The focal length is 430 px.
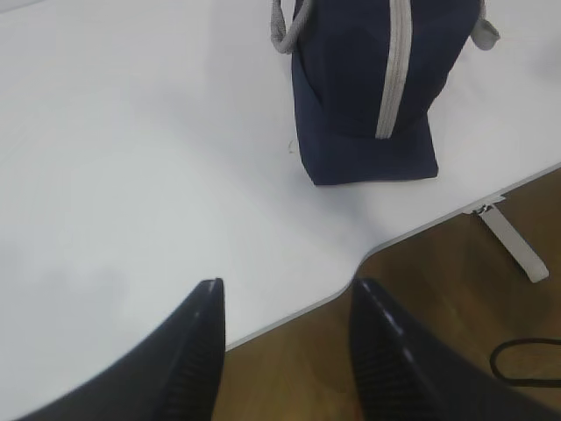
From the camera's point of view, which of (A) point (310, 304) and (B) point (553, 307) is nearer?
(A) point (310, 304)

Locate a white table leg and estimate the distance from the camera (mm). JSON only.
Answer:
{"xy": [513, 246], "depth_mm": 1273}

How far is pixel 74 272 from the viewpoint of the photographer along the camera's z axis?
0.448 m

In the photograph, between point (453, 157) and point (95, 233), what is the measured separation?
406 mm

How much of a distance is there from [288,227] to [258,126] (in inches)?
5.45

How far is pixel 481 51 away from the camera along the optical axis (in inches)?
22.77

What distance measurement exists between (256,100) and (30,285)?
32.4cm

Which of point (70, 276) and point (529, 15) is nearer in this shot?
point (70, 276)

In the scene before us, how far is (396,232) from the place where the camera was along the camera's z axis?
455 millimetres

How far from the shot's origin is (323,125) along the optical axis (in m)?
0.427

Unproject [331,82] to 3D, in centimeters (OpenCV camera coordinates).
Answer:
(4.4, -9.7, 37.0)

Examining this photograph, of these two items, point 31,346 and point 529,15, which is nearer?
point 31,346

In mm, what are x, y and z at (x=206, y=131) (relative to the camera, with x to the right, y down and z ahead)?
(-91, -79, 525)

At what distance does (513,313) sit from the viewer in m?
1.212

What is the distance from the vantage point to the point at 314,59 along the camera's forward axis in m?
0.384

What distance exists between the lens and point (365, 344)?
4.00 inches

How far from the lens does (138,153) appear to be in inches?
20.27

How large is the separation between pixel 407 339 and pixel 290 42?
0.384 meters
